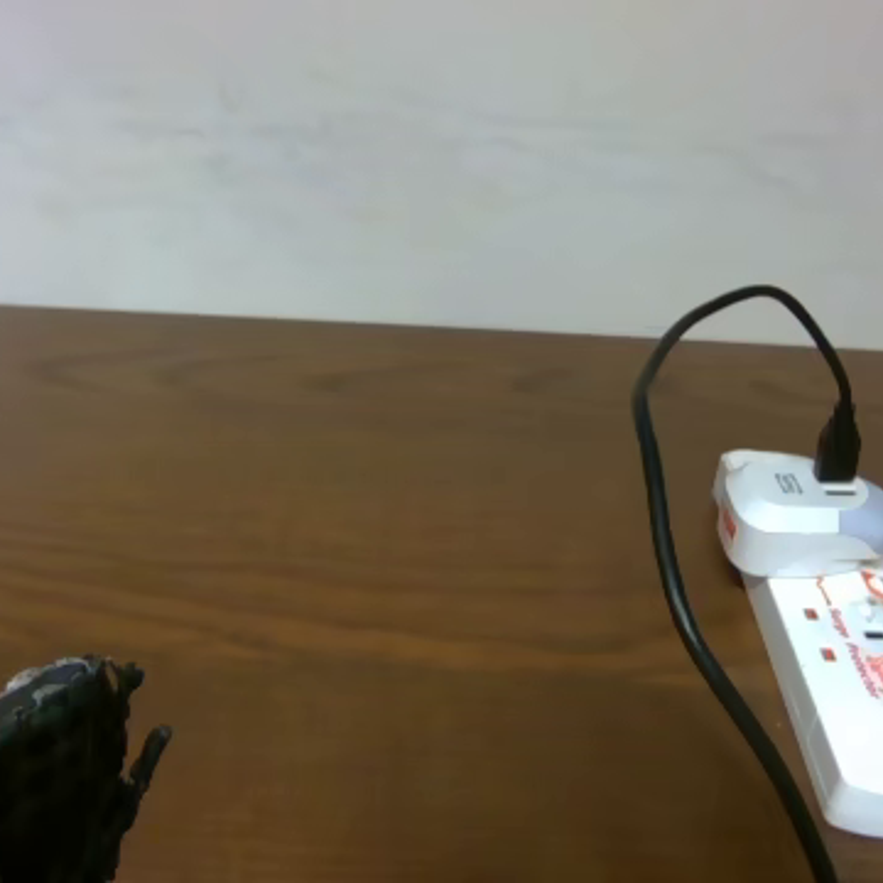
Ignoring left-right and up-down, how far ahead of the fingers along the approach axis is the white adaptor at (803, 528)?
That'd be 21.5 cm.
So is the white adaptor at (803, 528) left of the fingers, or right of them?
Should be right.
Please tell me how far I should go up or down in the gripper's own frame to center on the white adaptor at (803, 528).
Move 10.1 cm down.
